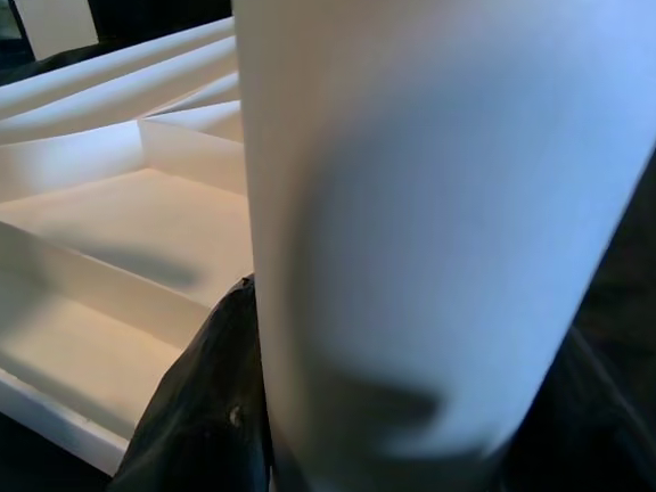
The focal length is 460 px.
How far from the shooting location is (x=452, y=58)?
0.044 metres

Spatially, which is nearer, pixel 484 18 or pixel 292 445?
pixel 484 18

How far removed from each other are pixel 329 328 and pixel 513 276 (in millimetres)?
22

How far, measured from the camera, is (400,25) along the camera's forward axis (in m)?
0.043

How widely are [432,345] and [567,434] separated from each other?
23mm

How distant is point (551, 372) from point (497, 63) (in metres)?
0.042

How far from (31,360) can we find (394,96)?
0.158m

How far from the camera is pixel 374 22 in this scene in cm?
4.4

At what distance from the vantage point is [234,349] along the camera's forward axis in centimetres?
6.7

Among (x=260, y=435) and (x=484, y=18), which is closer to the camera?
(x=484, y=18)

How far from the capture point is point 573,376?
2.39 inches

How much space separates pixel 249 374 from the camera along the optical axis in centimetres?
6.5

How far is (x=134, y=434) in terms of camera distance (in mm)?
64

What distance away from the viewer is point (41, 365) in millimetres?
150

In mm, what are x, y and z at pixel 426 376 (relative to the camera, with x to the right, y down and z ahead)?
(12, 15, 54)

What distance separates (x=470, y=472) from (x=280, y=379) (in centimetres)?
2.9

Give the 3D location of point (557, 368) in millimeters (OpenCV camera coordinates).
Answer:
(31, 17, 62)

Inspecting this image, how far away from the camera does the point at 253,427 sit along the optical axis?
0.063 metres

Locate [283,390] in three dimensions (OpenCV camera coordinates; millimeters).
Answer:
(-6, 19, 62)
